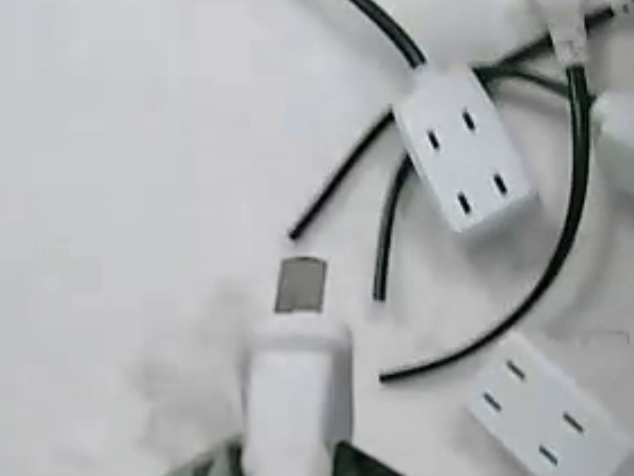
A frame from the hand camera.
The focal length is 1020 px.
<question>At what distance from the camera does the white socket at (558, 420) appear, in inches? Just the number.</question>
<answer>11.8</answer>
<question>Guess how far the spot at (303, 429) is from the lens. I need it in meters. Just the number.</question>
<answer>0.123</answer>
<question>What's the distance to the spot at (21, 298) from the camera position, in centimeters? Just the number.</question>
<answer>39.7</answer>
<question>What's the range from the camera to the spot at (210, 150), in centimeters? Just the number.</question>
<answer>37.5</answer>
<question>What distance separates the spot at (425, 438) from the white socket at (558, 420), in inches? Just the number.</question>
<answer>1.7</answer>
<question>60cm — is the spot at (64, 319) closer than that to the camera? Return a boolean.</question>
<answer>true</answer>
